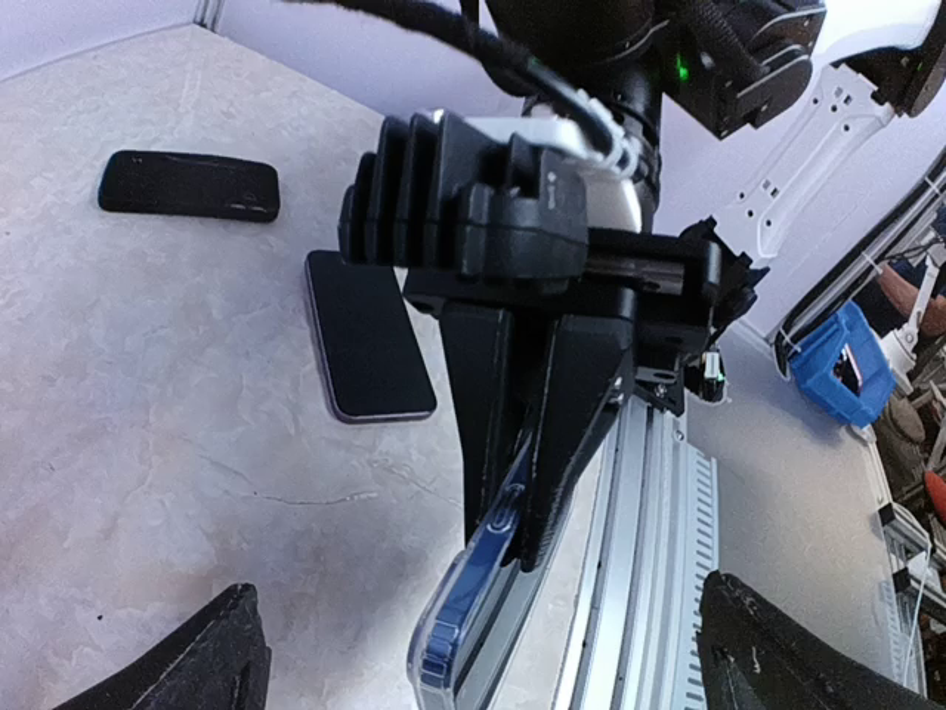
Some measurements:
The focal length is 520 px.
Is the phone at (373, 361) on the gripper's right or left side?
Left.
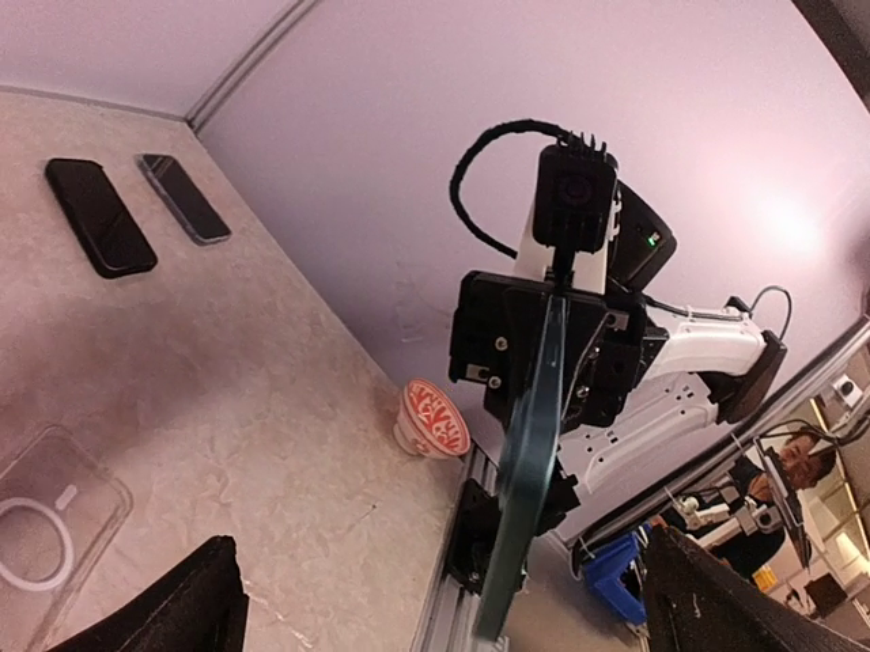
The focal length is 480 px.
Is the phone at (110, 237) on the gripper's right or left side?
Left.
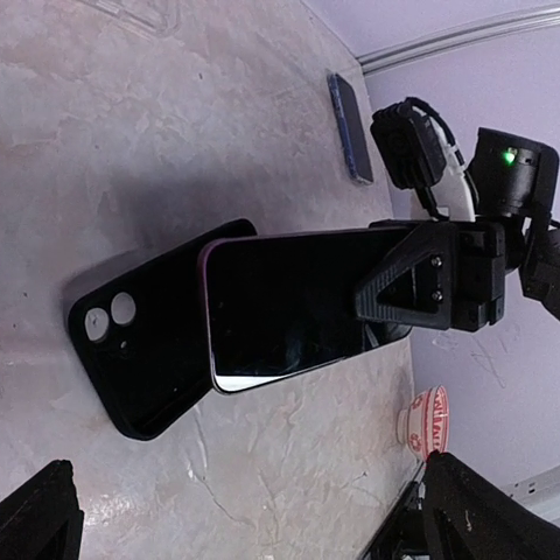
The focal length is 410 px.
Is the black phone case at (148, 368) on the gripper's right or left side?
Left.
